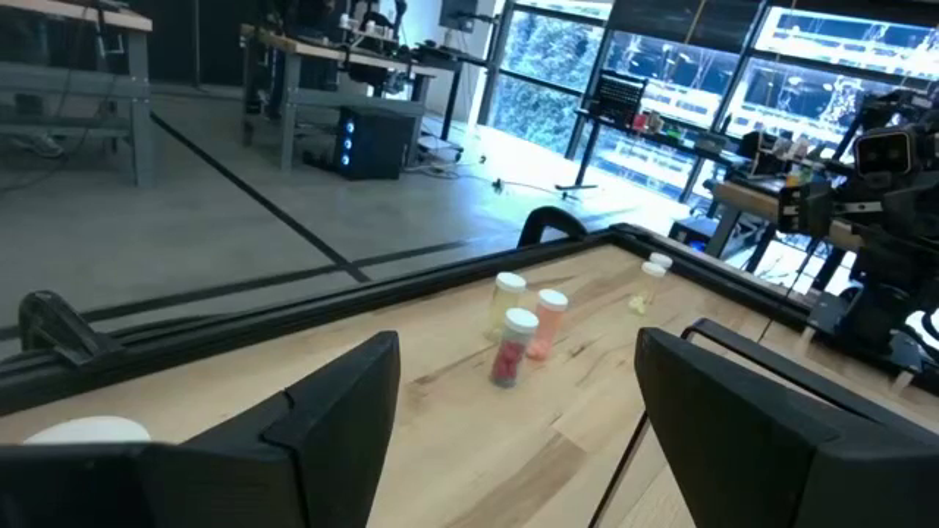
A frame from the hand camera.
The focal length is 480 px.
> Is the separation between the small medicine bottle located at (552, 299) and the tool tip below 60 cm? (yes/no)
Yes.
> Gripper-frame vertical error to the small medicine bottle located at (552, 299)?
11.1 cm down.
